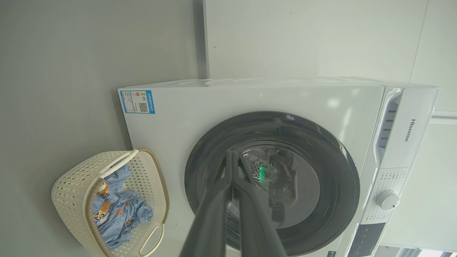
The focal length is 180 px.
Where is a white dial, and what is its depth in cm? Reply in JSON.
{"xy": [387, 200], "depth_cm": 40.2}
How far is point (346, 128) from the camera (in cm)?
38.1
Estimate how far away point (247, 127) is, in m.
0.400
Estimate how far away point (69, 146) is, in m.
0.372
